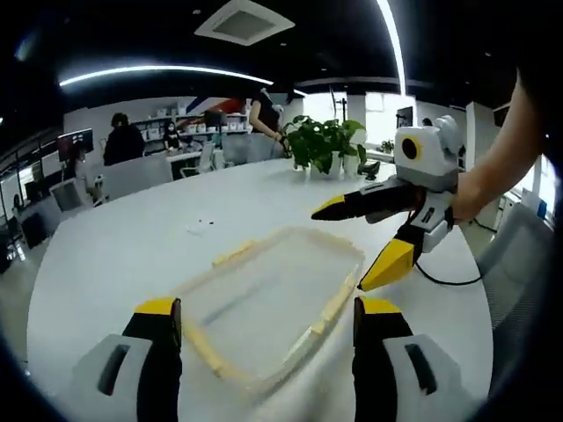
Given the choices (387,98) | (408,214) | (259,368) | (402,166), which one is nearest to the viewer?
(259,368)

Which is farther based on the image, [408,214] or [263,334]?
[408,214]

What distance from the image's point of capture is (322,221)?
0.409m

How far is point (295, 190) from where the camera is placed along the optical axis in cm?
63.9

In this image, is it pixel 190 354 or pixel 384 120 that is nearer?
pixel 190 354

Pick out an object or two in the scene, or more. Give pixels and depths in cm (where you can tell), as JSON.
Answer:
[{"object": "clear plastic food container", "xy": [277, 303]}, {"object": "potted green plant", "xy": [321, 145], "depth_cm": 68.7}, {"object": "white table", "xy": [114, 255]}, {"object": "cable", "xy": [449, 281]}]

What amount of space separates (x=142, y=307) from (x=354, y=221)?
1.379ft

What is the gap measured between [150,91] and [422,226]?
5.874 metres

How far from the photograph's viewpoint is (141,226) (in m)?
0.393

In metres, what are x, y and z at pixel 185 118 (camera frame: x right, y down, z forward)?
(-2.687, -2.814, 4.535)

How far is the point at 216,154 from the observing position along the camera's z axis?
2.838 metres

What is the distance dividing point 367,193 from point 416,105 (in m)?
6.288

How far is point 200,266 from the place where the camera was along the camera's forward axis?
0.269 meters

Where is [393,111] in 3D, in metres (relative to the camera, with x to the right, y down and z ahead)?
(3.615, -3.134, 4.240)

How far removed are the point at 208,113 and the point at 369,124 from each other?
183.14 inches

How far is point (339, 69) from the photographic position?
3.663m

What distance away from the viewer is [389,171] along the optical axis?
41.82 inches

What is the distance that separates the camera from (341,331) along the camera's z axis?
0.532 feet
